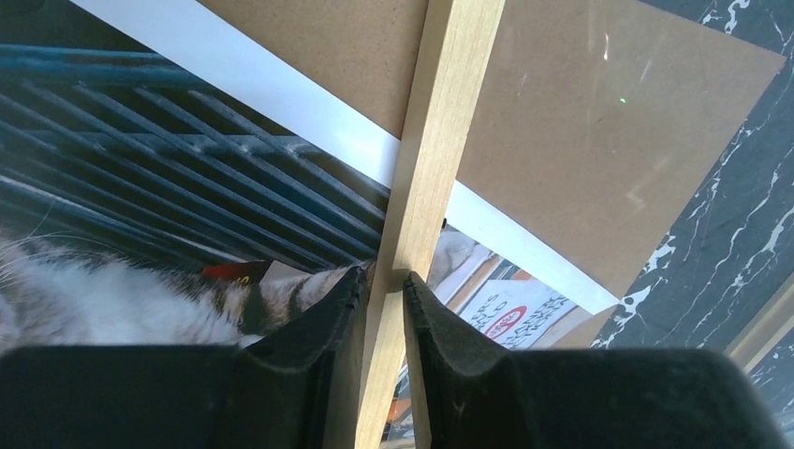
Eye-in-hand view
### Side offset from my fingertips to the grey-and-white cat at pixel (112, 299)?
left by 9.1 cm

